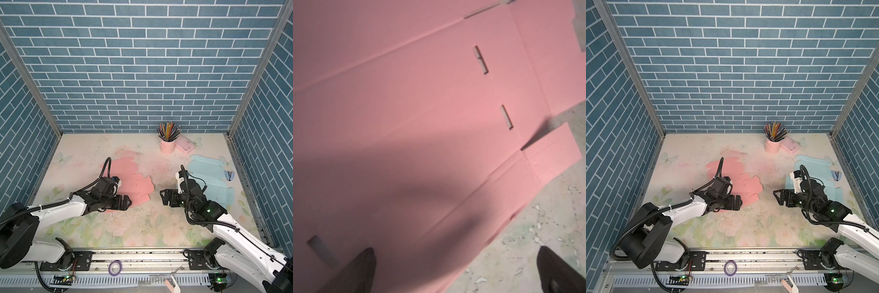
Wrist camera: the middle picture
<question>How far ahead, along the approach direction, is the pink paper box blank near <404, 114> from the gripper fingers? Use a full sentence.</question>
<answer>To be level with the pink paper box blank near <404, 114>, the gripper must still advance 0.045 m.</answer>
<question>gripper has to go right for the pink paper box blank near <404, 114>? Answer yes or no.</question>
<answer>No</answer>
